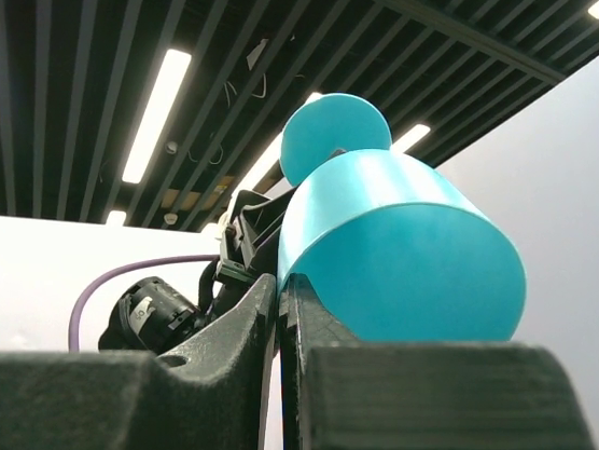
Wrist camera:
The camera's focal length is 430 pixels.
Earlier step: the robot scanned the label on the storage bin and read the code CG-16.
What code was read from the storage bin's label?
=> CG-16
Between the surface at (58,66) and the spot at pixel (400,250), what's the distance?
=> 2.28 m.
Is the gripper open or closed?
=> It looks closed.
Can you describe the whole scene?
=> The camera looks up past dark gripper fingers toward a ceiling with dark slats and bright strip lights. A shiny, curved light blue object is just beyond the fingers, with another rounded blue piece above it. Black mechanical parts and a curved cable are on the left, with pale walls behind.
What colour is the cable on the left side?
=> Purple.
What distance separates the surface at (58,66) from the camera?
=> 1.98 m.
